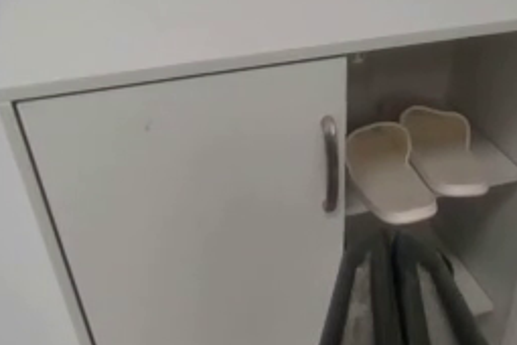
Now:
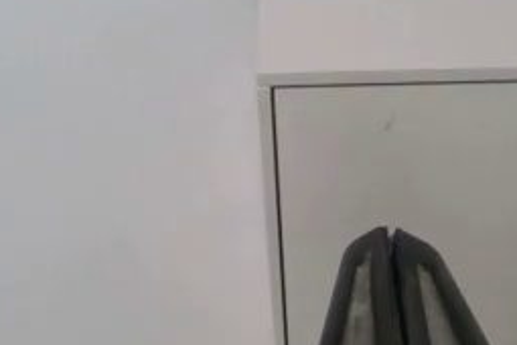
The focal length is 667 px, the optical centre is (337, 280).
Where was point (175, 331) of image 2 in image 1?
out of view
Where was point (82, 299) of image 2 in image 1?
out of view
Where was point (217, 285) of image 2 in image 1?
[35, 315]
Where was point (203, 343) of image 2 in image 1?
out of view
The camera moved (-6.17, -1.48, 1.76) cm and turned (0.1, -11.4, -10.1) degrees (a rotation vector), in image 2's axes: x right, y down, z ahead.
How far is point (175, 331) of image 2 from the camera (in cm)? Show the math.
Match in image 1: out of view, so can't triangulate
Estimated depth ~ 110.1 cm
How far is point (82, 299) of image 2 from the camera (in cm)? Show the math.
Match in image 1: out of view, so can't triangulate
Estimated depth ~ 103.7 cm
